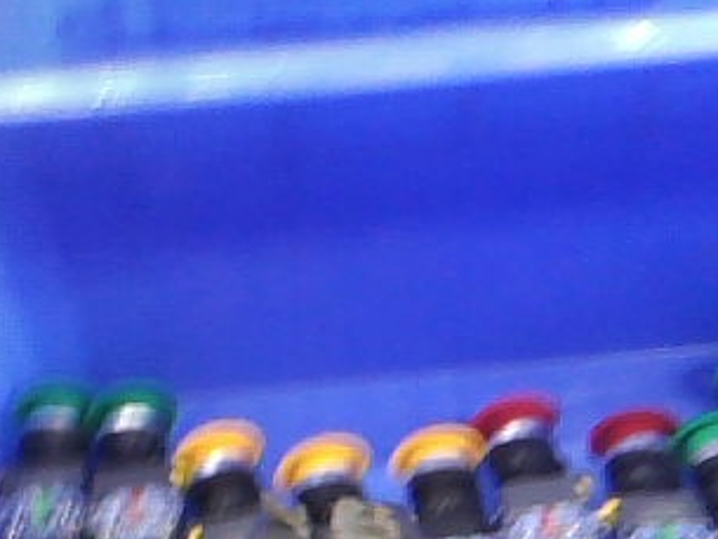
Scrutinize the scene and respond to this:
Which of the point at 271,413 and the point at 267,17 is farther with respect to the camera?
the point at 267,17

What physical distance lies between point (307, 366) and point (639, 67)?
0.618 ft

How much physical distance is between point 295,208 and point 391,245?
0.149 feet

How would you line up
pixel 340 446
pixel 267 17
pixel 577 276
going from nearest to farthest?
pixel 340 446
pixel 577 276
pixel 267 17

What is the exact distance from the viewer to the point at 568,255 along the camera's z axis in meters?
0.491

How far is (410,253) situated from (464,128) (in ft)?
0.203

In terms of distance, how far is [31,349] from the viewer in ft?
1.578

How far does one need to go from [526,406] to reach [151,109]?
19.0cm

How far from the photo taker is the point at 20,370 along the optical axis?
48.0cm

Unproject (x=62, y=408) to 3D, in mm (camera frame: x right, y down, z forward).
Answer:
(-123, 57, 475)

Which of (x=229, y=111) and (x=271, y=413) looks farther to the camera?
(x=271, y=413)

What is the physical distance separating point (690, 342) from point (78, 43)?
394 mm

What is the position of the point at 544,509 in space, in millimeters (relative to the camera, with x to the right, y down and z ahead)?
(71, 92, 443)

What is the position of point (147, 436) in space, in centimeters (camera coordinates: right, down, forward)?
(-8.6, 6.8, 46.7)

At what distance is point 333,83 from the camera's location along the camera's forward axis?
0.426 meters

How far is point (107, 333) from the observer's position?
1.584 feet

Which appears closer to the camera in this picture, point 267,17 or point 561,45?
point 561,45

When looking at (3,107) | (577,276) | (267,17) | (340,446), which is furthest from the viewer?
(267,17)

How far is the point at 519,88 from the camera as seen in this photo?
1.425 feet

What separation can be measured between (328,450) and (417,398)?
0.072 metres

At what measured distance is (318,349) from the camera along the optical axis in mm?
507

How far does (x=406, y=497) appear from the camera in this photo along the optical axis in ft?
1.548

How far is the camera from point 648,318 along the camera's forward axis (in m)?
0.523
